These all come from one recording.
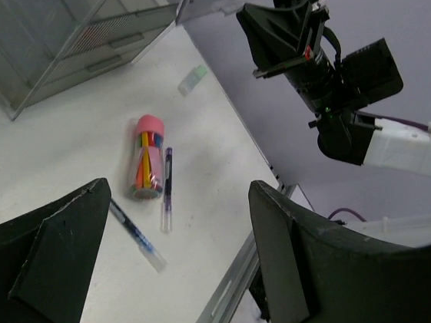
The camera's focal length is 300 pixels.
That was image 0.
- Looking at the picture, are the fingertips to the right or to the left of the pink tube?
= right
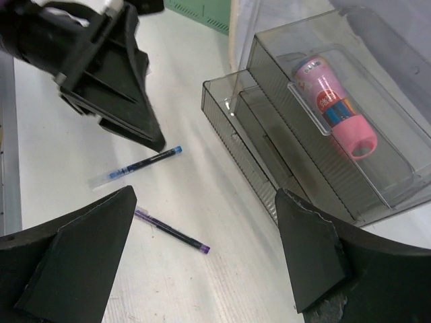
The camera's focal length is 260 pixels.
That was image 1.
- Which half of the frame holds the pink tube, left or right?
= right
